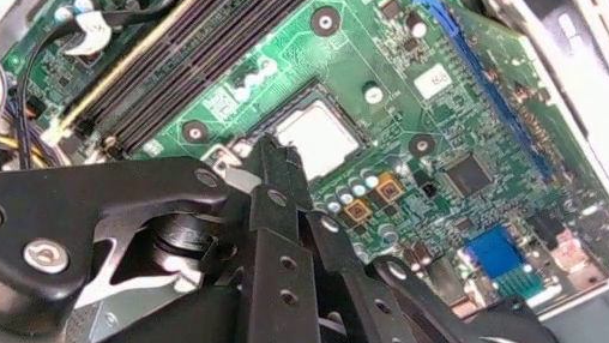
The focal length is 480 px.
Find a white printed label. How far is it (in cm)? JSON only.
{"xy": [434, 79], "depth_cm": 20.2}
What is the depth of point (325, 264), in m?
0.11
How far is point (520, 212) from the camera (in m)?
0.24
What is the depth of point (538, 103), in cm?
14.8
